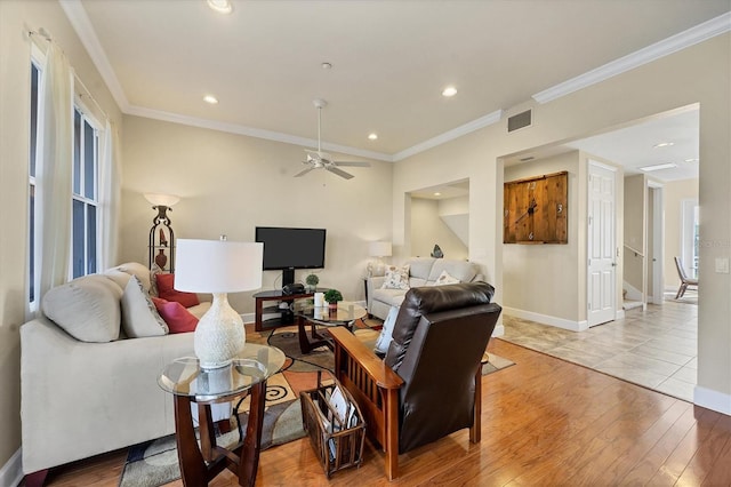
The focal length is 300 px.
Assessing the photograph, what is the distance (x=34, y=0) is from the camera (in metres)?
1.76

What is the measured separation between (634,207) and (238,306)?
759cm

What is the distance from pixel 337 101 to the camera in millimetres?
3682

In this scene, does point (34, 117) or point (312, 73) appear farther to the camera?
point (312, 73)

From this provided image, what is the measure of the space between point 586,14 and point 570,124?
1.17 m

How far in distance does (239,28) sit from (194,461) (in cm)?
292

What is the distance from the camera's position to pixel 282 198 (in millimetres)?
4945

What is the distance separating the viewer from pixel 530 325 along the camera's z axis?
472 centimetres

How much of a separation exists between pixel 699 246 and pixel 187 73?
4.90 meters

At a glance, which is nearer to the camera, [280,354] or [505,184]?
[280,354]

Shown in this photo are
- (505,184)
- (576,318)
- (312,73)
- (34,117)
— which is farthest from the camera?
(505,184)

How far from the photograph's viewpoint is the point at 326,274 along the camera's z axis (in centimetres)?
531

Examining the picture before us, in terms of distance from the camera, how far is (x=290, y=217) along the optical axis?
197 inches

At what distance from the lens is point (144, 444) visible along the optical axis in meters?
1.89

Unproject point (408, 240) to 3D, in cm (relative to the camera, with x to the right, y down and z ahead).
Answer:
(83, -6, 588)

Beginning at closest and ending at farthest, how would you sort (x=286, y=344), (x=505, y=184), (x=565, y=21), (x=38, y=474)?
(x=38, y=474)
(x=565, y=21)
(x=286, y=344)
(x=505, y=184)

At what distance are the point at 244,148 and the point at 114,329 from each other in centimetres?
353

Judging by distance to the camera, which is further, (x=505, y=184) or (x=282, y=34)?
(x=505, y=184)

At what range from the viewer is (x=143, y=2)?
2184 millimetres

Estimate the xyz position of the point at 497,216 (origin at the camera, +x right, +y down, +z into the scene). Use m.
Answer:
(1.76, -0.36, 4.07)

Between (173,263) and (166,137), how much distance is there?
1711 mm

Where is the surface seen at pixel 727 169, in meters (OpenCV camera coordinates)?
(2.73, -0.56, 2.30)

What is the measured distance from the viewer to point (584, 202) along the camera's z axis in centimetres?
447
